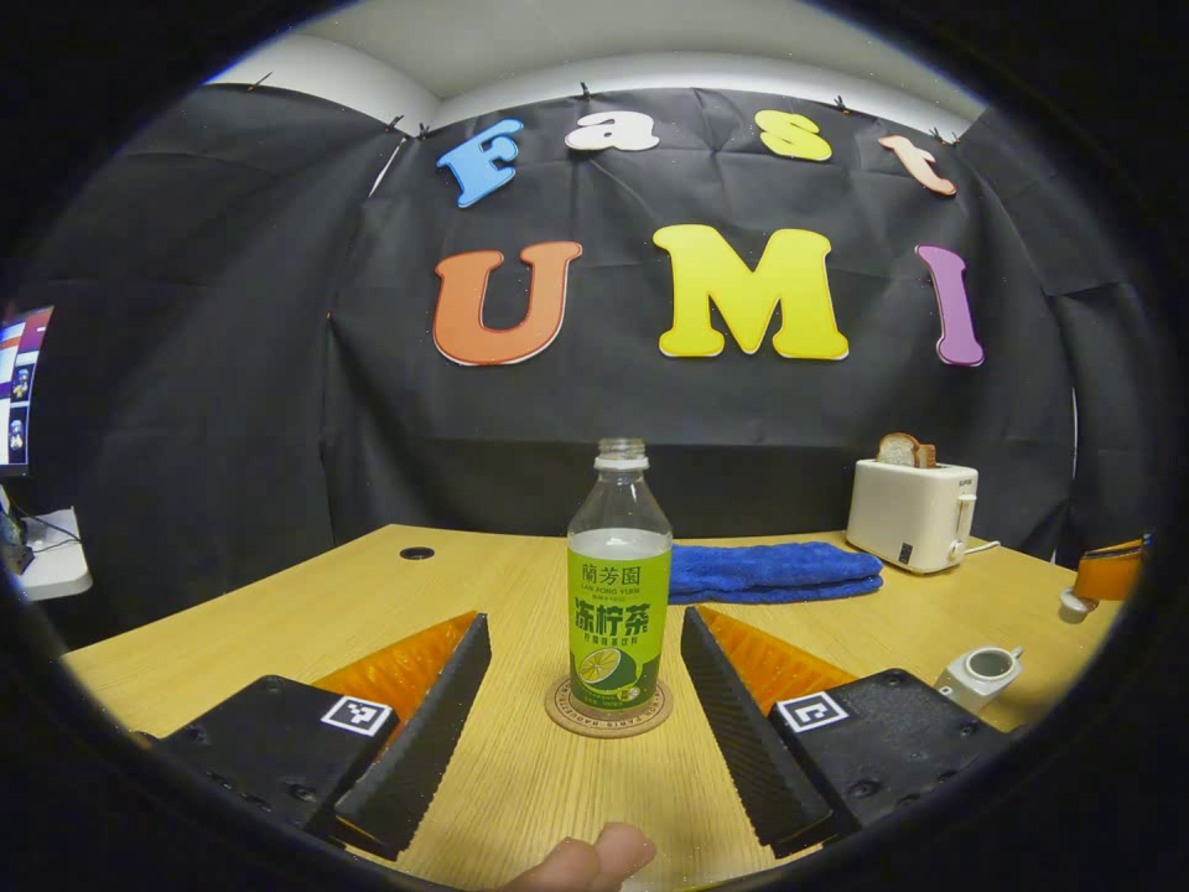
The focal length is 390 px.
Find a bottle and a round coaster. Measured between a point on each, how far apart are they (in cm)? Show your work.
Bottle: at (618, 530), depth ≈ 18.3 cm
Round coaster: at (580, 722), depth ≈ 19.6 cm
Offset in the image plane ≈ 15.3 cm
Depth offset = 19.6 - 18.3 = 1.3 cm
Straight-line distance = √(offset in the image plane² + depth offset²) = √(15.3² + 1.3²) = 15.4 cm
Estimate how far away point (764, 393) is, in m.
0.571
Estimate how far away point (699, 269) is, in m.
0.580
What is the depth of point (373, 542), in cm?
56.0
